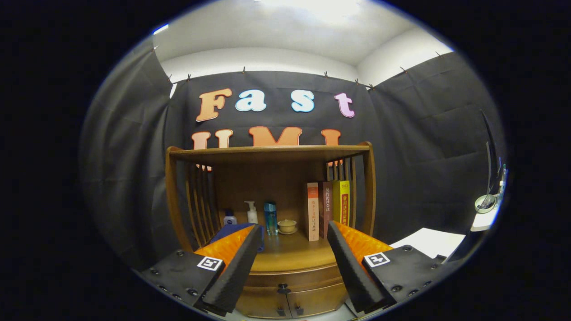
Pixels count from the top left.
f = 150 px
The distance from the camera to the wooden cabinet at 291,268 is 13.5 inches.
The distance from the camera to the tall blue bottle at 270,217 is 25.8 inches.
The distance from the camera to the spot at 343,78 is 60.5 inches.
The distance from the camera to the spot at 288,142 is 42.8 inches.
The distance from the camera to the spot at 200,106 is 42.2 inches.
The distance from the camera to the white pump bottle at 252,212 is 26.2 inches.
